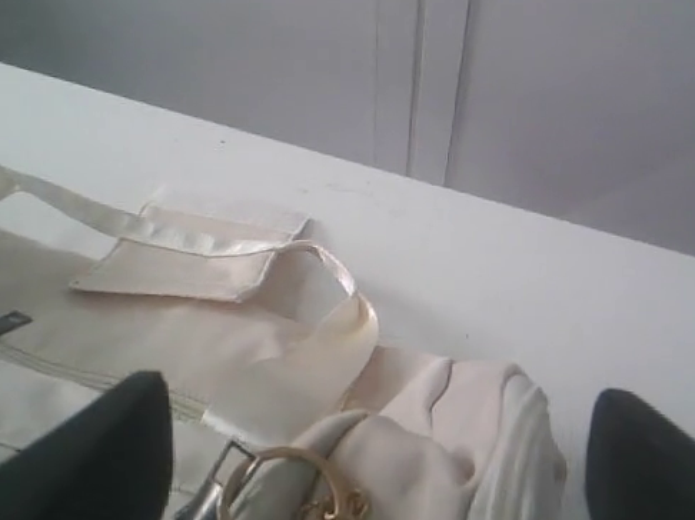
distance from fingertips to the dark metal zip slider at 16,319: 311 mm
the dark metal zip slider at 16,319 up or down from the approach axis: down
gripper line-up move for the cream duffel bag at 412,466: right 8 mm, then down 42 mm
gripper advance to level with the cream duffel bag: 46 mm
